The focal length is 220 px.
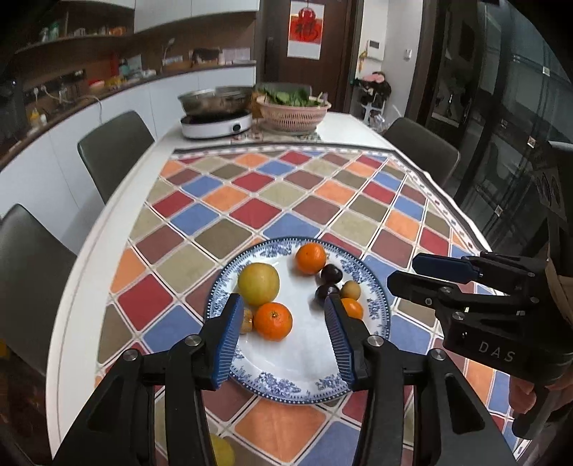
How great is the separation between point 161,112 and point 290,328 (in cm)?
193.1

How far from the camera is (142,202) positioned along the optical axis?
380 millimetres

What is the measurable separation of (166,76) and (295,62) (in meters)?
1.214

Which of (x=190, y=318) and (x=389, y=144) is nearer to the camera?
(x=190, y=318)

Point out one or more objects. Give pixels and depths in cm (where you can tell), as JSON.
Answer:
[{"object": "blue-and-white plate", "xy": [283, 389], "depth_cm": 17.8}, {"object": "yellow apple", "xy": [259, 283], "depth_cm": 22.6}, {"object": "steel pan", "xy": [216, 103], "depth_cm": 52.1}, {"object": "yellow fruit", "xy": [222, 450]}]

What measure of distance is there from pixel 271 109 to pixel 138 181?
0.421 metres

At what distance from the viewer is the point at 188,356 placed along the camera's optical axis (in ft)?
0.219

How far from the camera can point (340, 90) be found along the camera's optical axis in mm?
1838

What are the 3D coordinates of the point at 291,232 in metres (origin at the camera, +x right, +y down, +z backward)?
(0.012, -0.018, -0.340)

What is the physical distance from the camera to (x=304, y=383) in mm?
185

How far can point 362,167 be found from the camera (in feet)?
1.708

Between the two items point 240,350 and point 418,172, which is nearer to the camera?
point 240,350

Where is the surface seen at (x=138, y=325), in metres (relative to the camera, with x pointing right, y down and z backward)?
(-0.179, 0.101, -0.215)

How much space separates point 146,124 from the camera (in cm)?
124.9

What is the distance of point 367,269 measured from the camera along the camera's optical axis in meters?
0.279

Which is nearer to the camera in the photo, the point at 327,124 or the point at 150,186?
the point at 150,186

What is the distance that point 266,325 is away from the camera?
20.5 cm

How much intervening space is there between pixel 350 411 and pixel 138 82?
6.374ft
